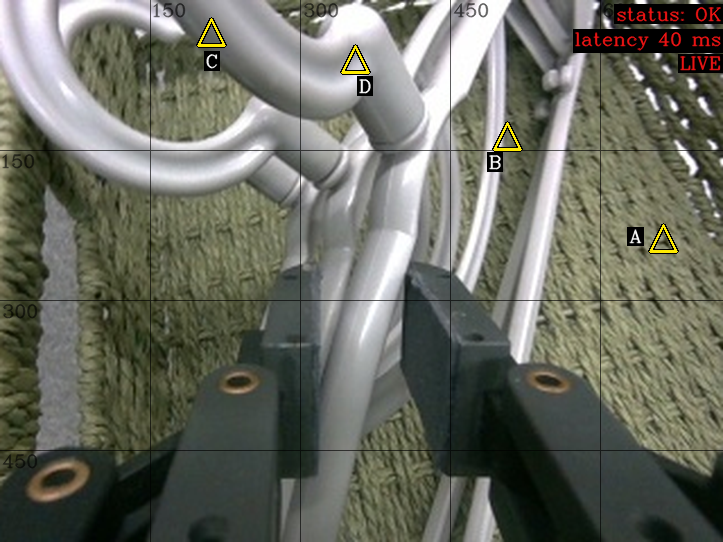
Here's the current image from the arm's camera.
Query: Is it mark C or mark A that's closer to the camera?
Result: mark C
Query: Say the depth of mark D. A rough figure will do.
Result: 8 centimetres
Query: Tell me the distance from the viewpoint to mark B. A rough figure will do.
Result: 24 centimetres
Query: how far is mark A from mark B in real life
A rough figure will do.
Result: 8 centimetres
